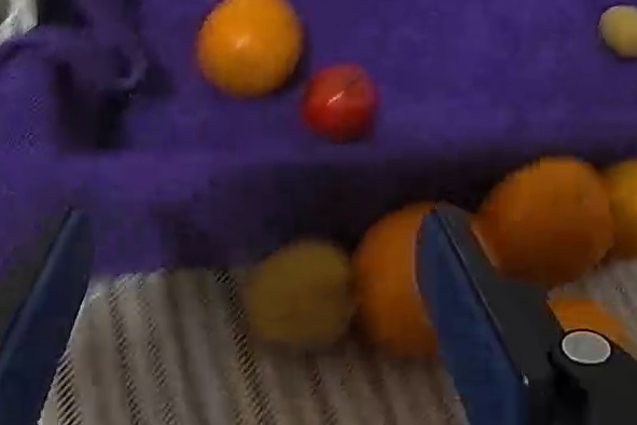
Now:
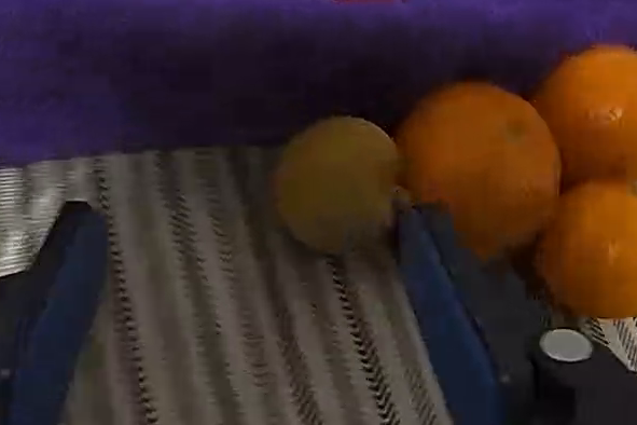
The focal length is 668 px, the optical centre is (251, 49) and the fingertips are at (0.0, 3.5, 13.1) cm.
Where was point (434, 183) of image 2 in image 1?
[387, 292]
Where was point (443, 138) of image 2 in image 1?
[394, 254]
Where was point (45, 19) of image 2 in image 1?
[61, 187]
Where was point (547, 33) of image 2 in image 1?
[507, 146]
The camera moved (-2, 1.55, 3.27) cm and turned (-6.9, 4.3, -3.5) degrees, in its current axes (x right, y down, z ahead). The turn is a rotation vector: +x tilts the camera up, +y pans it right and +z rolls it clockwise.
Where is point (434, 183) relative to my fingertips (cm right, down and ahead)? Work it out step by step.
Match in image 1: (387, 292)
Lens distortion: noticeable, but triangulation still works here
Without the rotation = (387, 292) rotated by (6.9, -4.3, 3.5) degrees = (320, 208)
Disparity in x = 320 - 434 = -114 px
Pixels from centre = 320 - 251 = 69 px
Depth = (focal length * move right - pixels from centre * move ahead) / disparity = (668 * (-2) - 69 * 3.27) / (-114) = (-1336 - 225.63) / (-114) = -1561.63 / (-114) = 13.7 cm
Right of the camera ~ 4.0 cm
Down from the camera ~ 2.9 cm
Offset = (right, down, depth) - fingertips = (4.0, 2.9, 13.7) - (0.0, 3.5, 13.1) = (4.0, -0.6, 0.6) cm
Between the fingers? maybe
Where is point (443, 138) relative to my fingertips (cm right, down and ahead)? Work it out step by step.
Match in image 1: (394, 254)
Lens distortion: small
Without the rotation = (394, 254) rotated by (6.9, -4.3, 3.5) degrees = (329, 173)
Disparity in x = 329 - 443 = -114 px
Pixels from centre = 329 - 251 = 78 px
Depth = (focal length * move right - pixels from centre * move ahead) / disparity = (668 * (-2) - 78 * 3.27) / (-114) = (-1336 - 255.06) / (-114) = -1591.06 / (-114) = 14.0 cm
Right of the camera ~ 4.2 cm
Down from the camera ~ 1.9 cm
Offset = (right, down, depth) - fingertips = (4.2, 1.9, 14.0) - (0.0, 3.5, 13.1) = (4.2, -1.6, 0.9) cm
Between the fingers? maybe
